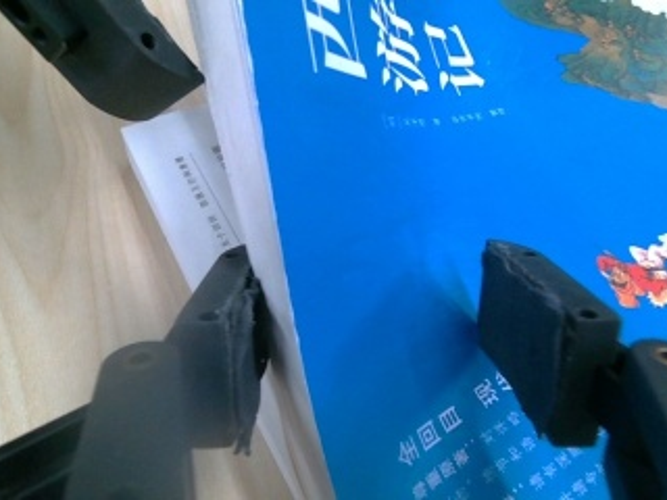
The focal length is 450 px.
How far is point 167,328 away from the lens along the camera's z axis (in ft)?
0.438

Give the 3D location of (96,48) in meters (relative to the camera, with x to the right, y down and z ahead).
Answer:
(-0.042, -0.036, 0.080)

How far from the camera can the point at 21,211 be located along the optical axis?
14.6 centimetres

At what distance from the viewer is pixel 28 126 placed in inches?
6.43

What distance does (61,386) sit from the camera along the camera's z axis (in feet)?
0.396

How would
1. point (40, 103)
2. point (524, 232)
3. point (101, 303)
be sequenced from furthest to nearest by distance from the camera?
1. point (40, 103)
2. point (101, 303)
3. point (524, 232)

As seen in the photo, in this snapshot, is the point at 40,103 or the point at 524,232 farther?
the point at 40,103

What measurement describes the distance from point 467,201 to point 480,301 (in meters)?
0.029

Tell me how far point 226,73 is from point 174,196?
7.5 cm

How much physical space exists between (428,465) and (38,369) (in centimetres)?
10.6

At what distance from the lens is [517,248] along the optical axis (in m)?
0.085

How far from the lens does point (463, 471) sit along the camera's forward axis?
0.080 m

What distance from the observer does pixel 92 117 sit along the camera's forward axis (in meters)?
0.170

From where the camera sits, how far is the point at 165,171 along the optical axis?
5.56 inches

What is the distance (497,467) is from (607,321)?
0.036m

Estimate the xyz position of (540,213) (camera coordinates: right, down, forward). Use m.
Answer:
(0.055, -0.010, 0.121)

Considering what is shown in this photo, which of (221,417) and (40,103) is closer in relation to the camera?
(221,417)
